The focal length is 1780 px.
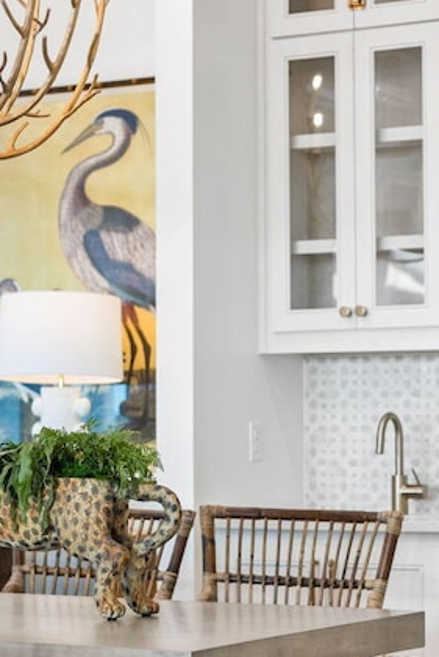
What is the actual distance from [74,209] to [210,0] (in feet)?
3.33

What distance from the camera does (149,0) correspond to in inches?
225

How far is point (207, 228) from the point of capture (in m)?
4.93

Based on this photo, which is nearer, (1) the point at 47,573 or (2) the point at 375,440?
(1) the point at 47,573

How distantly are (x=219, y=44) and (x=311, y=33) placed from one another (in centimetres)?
30

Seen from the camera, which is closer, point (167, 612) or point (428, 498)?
point (167, 612)

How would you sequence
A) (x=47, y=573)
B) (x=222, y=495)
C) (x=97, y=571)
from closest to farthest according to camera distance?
(x=97, y=571) → (x=47, y=573) → (x=222, y=495)

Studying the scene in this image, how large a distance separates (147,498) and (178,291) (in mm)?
1568

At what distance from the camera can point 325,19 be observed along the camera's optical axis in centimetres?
512

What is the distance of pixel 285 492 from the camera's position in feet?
17.5

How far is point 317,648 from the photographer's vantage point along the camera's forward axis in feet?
10.2

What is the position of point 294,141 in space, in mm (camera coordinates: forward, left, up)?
(5185, -216, 540)

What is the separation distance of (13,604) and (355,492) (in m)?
2.03

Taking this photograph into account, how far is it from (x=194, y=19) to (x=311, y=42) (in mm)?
407

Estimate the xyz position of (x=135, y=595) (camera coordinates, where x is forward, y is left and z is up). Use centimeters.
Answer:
(326, 16, -49)

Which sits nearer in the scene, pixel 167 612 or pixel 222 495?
pixel 167 612

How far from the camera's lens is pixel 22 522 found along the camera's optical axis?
3.23 meters

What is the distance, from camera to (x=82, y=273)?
18.8 feet

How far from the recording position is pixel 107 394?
561 centimetres

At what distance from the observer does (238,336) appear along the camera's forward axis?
200 inches

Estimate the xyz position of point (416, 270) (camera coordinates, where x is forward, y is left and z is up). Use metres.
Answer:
(4.99, -0.55, 0.16)

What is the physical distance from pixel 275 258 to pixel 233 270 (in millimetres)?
171

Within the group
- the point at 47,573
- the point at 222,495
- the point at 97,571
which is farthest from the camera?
the point at 222,495
